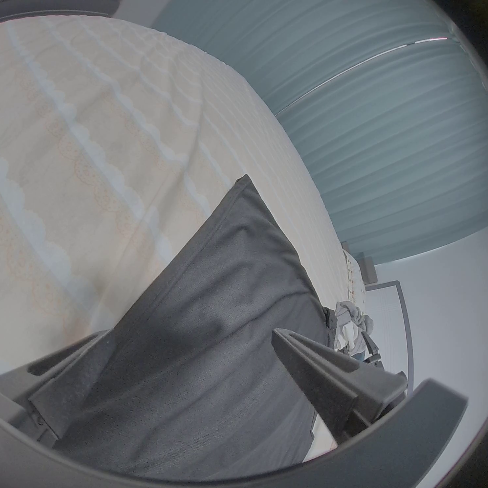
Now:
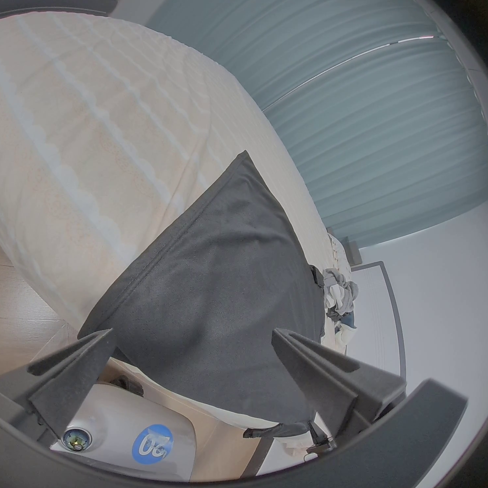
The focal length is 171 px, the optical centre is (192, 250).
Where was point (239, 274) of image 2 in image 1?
[210, 385]
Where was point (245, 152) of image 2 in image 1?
[248, 177]
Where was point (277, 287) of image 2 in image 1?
[272, 368]
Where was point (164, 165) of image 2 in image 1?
[89, 238]
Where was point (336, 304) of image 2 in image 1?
[347, 345]
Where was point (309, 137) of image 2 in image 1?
[326, 144]
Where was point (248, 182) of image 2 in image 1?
[247, 225]
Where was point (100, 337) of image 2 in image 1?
on the gripper
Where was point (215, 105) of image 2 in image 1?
[211, 111]
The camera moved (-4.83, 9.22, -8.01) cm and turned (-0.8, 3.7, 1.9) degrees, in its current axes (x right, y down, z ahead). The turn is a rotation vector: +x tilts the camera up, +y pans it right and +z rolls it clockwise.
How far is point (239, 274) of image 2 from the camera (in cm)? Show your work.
Match in image 1: (210, 385)
Lens distortion: too large to triangulate
Depth by eye ≈ 21.6 cm
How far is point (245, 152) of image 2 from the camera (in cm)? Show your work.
Match in image 1: (248, 177)
Lens distortion: too large to triangulate
Depth by eye ≈ 34.1 cm
